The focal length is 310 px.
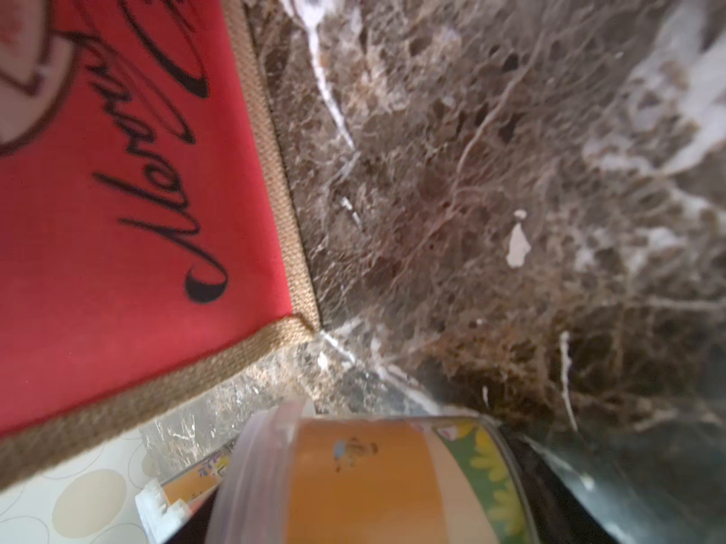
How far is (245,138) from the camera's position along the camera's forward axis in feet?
0.472

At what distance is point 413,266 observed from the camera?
0.355 feet

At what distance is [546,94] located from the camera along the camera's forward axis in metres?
0.070

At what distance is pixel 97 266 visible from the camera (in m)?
0.094

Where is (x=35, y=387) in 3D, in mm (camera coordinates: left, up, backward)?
(83, -28, -86)

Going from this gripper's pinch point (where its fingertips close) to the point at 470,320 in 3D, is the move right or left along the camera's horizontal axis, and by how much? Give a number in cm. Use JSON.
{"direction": "right", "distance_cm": 2.6}

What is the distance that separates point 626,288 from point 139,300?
137 mm

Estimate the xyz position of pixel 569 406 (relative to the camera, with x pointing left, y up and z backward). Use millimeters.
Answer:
(-59, -36, -82)

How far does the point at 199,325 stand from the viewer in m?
0.120

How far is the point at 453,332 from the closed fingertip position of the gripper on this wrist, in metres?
0.039

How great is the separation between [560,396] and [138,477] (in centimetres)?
91.5

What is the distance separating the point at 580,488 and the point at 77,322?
0.150 meters

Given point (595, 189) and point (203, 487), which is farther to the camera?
point (203, 487)

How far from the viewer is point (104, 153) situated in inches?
3.77

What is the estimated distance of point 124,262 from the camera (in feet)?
0.324

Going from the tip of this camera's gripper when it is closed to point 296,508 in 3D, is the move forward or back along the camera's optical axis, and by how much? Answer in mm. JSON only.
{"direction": "back", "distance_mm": 32}

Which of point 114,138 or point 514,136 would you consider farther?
point 114,138

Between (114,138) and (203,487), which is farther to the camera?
(203,487)

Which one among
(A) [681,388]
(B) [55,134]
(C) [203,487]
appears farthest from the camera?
(C) [203,487]

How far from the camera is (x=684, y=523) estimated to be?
0.228 feet

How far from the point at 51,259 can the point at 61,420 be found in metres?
0.041

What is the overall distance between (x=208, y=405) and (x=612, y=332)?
0.339 metres

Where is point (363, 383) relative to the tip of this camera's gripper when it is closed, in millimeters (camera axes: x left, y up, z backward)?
(8, 2, -48)

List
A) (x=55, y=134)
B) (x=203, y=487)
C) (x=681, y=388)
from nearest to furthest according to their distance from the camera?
(x=681, y=388)
(x=55, y=134)
(x=203, y=487)

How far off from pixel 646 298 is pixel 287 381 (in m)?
0.177

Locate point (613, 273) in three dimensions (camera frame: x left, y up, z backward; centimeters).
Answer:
(-6.1, 0.0, -6.8)

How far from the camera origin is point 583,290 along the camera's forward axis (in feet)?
0.241
